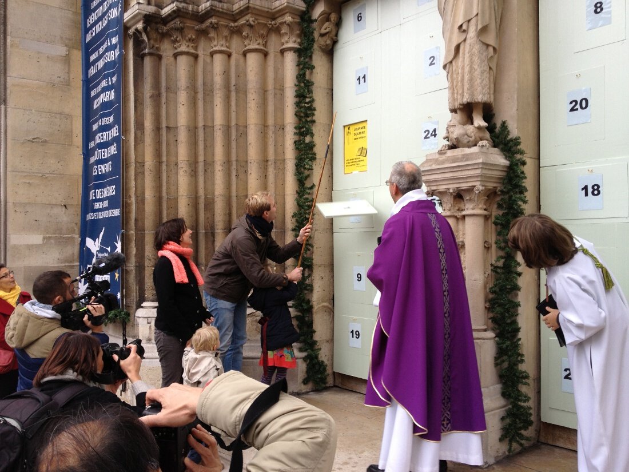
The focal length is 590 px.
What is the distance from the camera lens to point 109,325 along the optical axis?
6414 millimetres

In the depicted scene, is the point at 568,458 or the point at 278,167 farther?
the point at 278,167

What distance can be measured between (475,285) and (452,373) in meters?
0.75

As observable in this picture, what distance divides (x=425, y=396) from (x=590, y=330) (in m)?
0.90

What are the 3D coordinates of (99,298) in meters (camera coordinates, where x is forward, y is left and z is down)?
(3.47, 1.27, 0.37)

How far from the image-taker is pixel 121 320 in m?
5.97

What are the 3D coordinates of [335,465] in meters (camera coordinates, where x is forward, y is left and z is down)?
(3.85, -0.14, 1.50)

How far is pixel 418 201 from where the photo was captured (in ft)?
11.2

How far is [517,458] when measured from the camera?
12.7ft

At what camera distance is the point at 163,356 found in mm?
4047

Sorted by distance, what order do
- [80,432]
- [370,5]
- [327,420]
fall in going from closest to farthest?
[80,432] < [327,420] < [370,5]

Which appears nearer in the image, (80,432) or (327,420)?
(80,432)

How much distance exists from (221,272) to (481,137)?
2.15 m

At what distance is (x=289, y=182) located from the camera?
18.3 feet

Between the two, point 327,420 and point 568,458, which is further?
point 568,458

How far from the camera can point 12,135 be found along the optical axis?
6.47 m

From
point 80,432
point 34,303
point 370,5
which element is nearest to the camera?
point 80,432

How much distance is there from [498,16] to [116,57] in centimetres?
375

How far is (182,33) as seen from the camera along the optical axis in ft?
19.1

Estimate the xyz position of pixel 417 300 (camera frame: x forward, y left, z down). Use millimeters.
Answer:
(3236, -565, 354)

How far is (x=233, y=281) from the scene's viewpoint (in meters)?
4.56

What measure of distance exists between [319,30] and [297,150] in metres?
1.17

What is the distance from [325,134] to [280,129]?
0.43 meters
